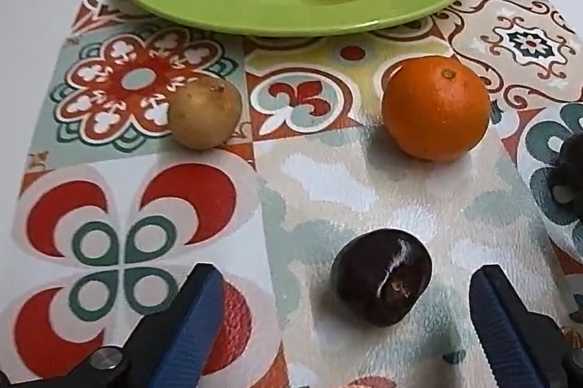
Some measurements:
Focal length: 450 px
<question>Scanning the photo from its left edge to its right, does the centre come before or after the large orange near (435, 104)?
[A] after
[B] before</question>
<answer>[B]</answer>
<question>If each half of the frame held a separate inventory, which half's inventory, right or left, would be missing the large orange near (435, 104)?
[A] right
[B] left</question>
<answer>[B]</answer>
